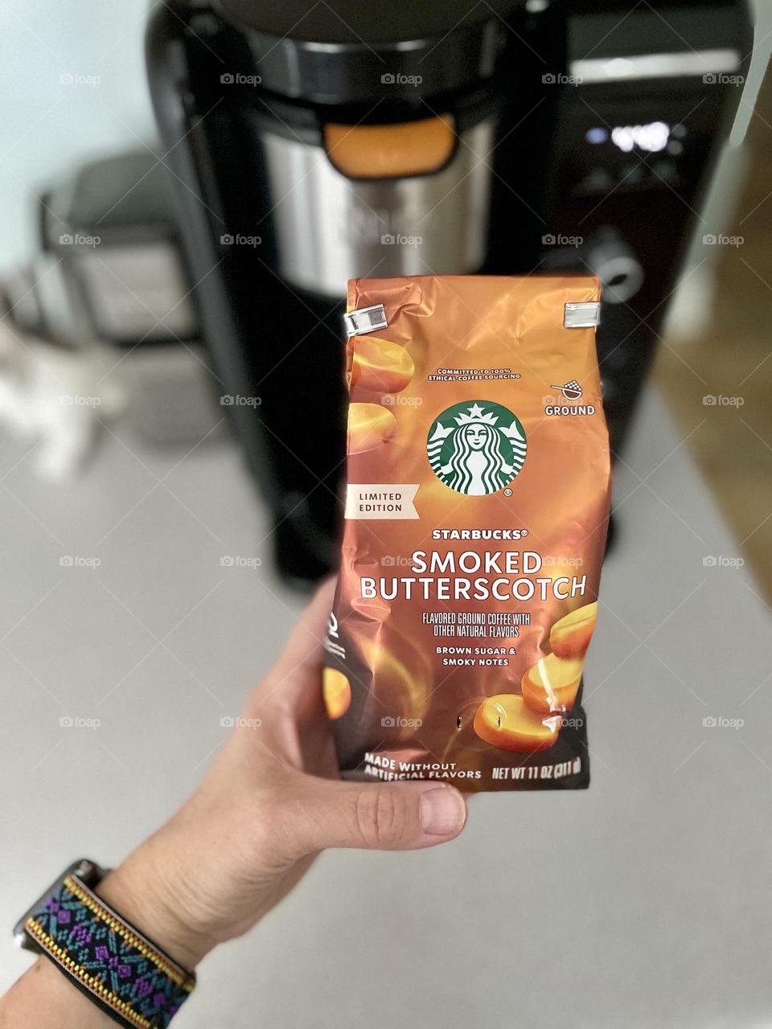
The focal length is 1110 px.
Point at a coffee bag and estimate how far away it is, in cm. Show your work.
Location: (469, 531)
Edge pixels: (460, 786), (481, 280)
Apparent span = sqrt((481 - 460)^2 + (786 - 280)^2) = 506 px
Physical span: about 19.0 cm
Distance = focal length * physical span / apparent span = 1110 * 19.0 / 506 = 41.7 cm
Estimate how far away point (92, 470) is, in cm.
55.7
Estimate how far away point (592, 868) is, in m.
0.48
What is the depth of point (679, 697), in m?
0.51
